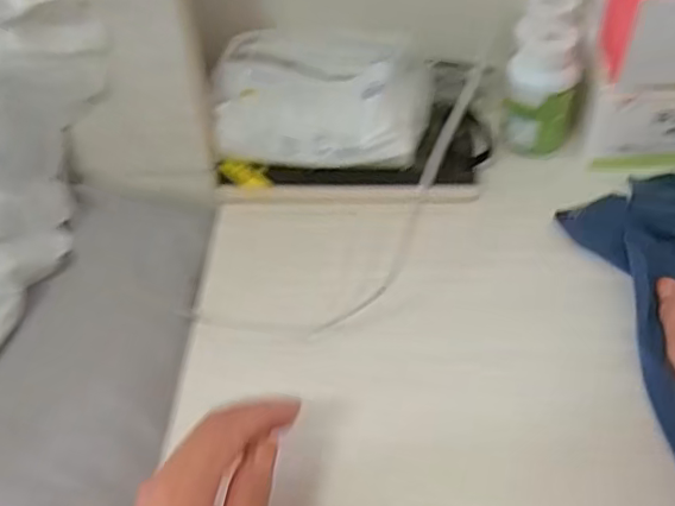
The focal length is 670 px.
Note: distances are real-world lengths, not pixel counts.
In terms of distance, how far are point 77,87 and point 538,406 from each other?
0.40 m

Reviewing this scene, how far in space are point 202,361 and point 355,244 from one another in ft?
0.48

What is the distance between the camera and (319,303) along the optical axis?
500mm

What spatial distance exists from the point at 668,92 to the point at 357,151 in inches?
9.01

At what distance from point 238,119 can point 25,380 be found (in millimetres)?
244

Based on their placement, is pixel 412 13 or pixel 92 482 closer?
pixel 92 482

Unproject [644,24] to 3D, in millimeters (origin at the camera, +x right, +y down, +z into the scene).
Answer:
(203, -151, 446)

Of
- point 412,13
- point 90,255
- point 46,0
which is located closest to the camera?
point 46,0

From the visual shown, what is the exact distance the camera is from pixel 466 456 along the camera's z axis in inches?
16.95

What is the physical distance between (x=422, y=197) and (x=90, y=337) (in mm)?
272

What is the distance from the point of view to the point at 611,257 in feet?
1.56

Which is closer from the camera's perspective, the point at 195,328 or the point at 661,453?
the point at 661,453

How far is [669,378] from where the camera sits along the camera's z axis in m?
0.42

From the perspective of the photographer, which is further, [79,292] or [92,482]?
[79,292]

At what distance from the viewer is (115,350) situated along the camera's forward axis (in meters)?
0.47

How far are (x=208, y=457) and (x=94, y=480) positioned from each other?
12.8 centimetres

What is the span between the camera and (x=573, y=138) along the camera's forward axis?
551mm

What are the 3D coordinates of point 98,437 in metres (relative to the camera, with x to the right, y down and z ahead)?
(-0.151, 0.116, 0.425)

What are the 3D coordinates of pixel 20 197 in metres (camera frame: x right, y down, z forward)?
(-0.229, -0.040, 0.487)

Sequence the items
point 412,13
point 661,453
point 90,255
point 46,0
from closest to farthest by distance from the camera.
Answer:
point 661,453
point 46,0
point 90,255
point 412,13

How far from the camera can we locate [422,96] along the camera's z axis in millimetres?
538

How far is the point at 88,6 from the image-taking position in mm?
473

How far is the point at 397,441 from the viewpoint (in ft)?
1.42
